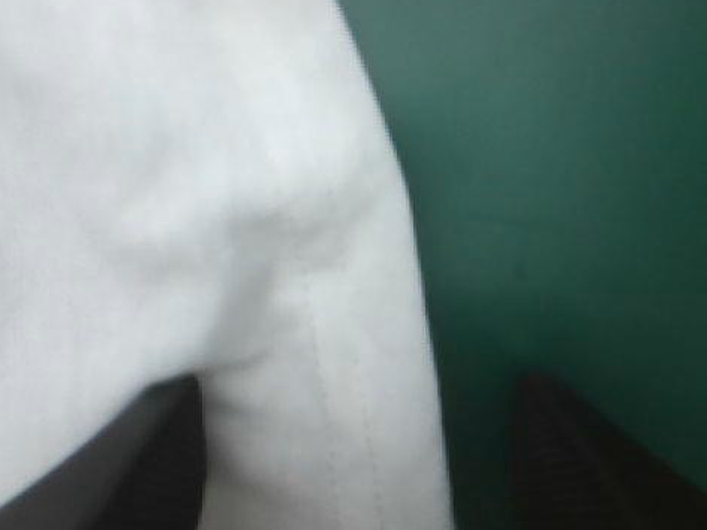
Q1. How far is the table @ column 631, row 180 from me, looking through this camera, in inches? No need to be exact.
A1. It's about 5in away.

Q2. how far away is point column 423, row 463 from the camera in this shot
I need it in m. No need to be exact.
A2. The camera is 0.12m from point column 423, row 463.

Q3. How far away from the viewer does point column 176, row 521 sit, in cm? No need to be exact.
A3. Estimated at 11cm.

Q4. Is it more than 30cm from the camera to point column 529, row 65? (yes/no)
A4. no

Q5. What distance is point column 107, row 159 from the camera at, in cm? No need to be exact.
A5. About 11cm from the camera.

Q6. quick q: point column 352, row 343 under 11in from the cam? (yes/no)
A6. yes

